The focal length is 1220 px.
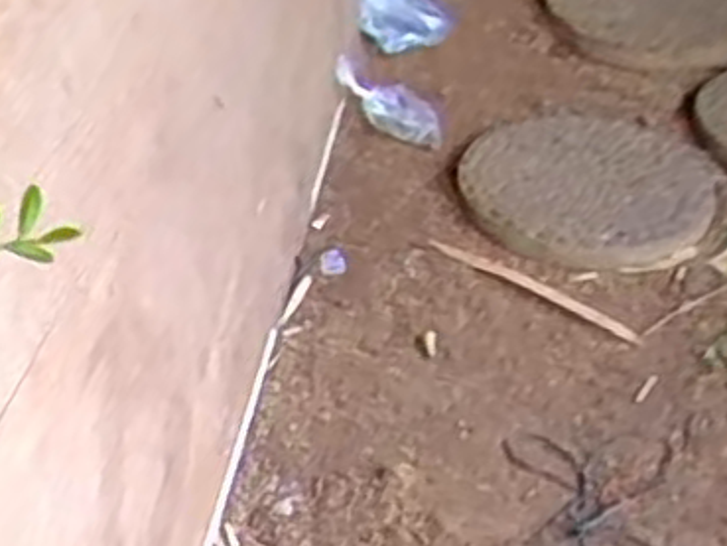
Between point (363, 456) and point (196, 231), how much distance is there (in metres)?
0.295

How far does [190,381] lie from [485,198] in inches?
20.86

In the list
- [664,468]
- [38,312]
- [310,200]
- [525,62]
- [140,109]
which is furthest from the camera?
[525,62]

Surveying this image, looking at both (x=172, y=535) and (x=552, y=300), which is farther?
(x=552, y=300)

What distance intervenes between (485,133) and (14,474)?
36.54 inches

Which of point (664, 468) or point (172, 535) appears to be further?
point (664, 468)

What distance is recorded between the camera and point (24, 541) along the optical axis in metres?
0.706

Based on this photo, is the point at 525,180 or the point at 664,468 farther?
the point at 525,180

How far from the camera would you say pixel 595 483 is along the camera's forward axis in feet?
3.690

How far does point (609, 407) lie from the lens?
120.2 centimetres

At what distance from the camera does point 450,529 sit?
3.613ft

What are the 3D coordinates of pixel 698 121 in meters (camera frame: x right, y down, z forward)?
(0.414, -0.188, 1.555)

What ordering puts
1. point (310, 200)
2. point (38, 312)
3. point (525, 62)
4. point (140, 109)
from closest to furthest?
1. point (38, 312)
2. point (140, 109)
3. point (310, 200)
4. point (525, 62)

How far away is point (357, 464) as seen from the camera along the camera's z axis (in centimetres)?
115.8

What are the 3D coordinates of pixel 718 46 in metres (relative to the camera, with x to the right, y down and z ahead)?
(0.462, -0.295, 1.642)

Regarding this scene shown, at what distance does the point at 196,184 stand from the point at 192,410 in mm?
188

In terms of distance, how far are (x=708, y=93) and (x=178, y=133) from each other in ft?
2.760

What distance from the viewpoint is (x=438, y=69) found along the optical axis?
164.5cm

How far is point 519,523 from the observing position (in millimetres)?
1102

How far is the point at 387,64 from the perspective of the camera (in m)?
1.653

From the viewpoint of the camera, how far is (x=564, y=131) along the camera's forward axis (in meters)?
1.498

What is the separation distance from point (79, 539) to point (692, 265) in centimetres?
79.0

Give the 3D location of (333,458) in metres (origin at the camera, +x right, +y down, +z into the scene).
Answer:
(-0.028, 0.177, 1.163)
